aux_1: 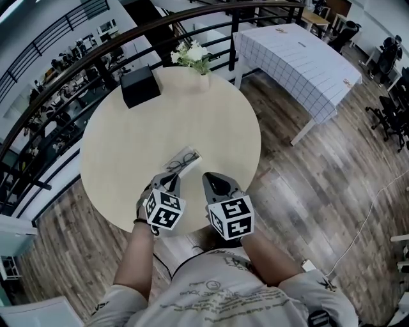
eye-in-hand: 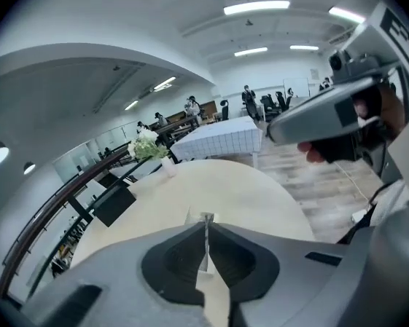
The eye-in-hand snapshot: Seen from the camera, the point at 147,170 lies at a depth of 367 cm.
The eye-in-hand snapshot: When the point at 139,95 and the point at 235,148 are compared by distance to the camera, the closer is the point at 235,148.
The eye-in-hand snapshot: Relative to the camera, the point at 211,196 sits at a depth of 40 cm.
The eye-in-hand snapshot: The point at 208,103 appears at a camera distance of 493 cm.
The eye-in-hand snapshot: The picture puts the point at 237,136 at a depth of 106 cm.
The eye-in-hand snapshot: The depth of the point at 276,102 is 419 cm.
